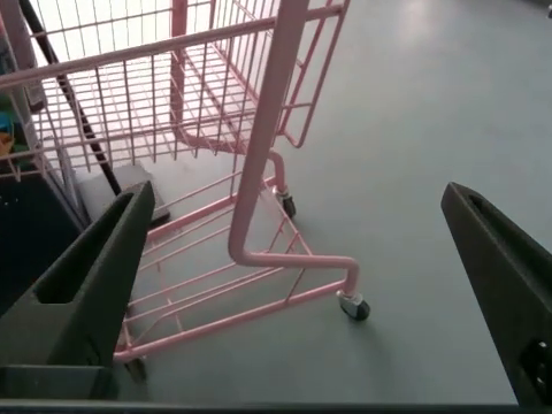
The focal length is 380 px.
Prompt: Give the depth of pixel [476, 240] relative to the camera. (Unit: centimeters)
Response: About 10.2 cm

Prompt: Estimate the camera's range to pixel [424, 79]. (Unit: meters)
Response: About 1.786 m

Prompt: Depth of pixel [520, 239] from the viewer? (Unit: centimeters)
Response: About 9.3 cm

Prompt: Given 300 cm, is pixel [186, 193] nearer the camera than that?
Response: Yes

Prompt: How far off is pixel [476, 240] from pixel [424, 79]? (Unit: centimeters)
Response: About 190.2 cm

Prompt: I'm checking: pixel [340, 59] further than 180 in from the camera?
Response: No

